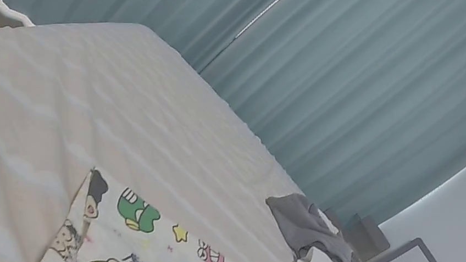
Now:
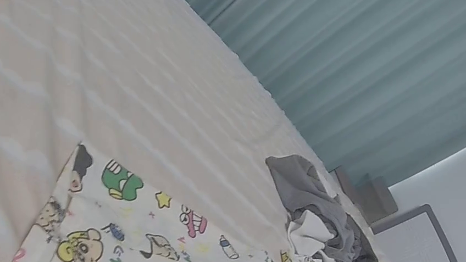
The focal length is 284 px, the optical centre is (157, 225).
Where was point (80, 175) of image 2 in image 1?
[96, 201]
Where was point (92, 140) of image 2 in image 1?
[105, 167]
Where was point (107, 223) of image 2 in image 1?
[128, 254]
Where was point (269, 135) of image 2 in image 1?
[265, 178]
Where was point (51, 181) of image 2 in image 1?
[65, 204]
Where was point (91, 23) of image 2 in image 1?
[96, 61]
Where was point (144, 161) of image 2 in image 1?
[157, 194]
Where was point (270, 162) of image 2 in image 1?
[270, 202]
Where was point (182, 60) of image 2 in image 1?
[181, 103]
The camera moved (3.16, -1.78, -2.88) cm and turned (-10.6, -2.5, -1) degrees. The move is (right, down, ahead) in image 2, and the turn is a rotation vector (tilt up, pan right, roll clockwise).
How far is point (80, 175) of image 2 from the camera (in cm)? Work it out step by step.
Same point in image 1: (96, 201)
Lens distortion: small
Corrected for the turn = (96, 201) rotated by (10.6, 2.5, 1) degrees = (108, 146)
Disparity in y = 146 - 175 = -29 px
Pixels from centre = 146 - 225 = -79 px
Depth = (focal length · move down - pixels from centre · move ahead) / disparity = (284 · (-1.78) - (-79) · (-2.88)) / (-29) = (-505.52 - 227.52) / (-29) = -733.04 / (-29) = 25.3 cm
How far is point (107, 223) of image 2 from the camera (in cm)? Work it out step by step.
Same point in image 1: (128, 254)
Lens distortion: small
Corrected for the turn = (128, 254) rotated by (10.6, 2.5, 1) degrees = (141, 201)
Disparity in x = 141 - 107 = 34 px
Pixels from centre = 141 - 157 = -16 px
Depth = (focal length · move right - pixels from centre · move ahead) / disparity = (284 · 3.16 - (-16) · (-2.88)) / 34 = (897.44 - 46.08) / 34 = 851.36 / 34 = 25.0 cm
